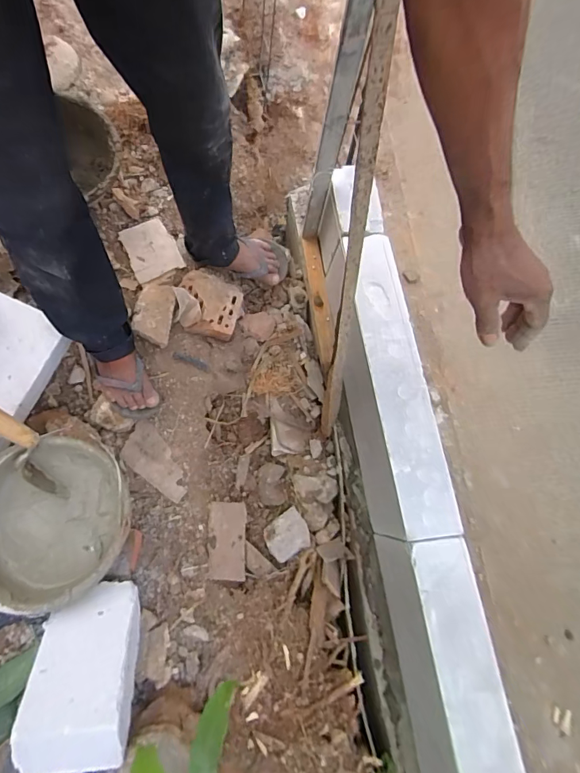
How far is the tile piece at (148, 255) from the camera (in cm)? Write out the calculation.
Edge pixels: (140, 223), (163, 276)
Real size ~ 14.6 cm
Size in pixels = sqrt((163 - 140)**2 + (276 - 223)**2) = 58 px
Focal length ~ 420 px
Distance from the camera = focal length * real size / size in pixels = 420 * 14.6 / 58 = 105.7 cm
